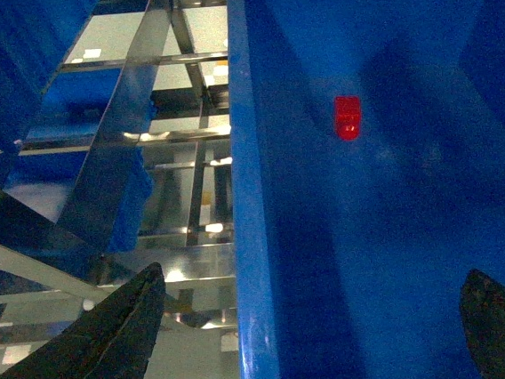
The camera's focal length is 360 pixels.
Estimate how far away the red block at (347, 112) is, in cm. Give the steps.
True span ≈ 6.1 cm
Opposite edges: (347, 95), (347, 141)
Span in the image = 141 - 95 = 46 px
Distance = focal length × true span / span in the image = 360 × 6.1 / 46 = 47.7 cm
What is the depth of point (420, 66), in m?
0.553
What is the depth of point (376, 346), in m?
0.316
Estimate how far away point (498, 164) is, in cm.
43.5
